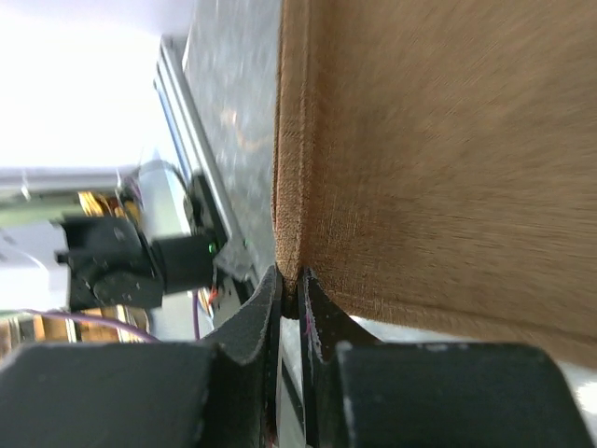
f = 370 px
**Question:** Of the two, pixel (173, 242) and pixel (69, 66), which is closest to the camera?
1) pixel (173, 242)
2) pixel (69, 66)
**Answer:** 1) pixel (173, 242)

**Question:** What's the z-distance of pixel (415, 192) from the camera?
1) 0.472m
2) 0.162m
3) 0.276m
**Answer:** 2) 0.162m

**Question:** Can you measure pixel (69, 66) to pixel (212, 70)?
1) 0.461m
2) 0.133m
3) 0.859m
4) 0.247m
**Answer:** 4) 0.247m

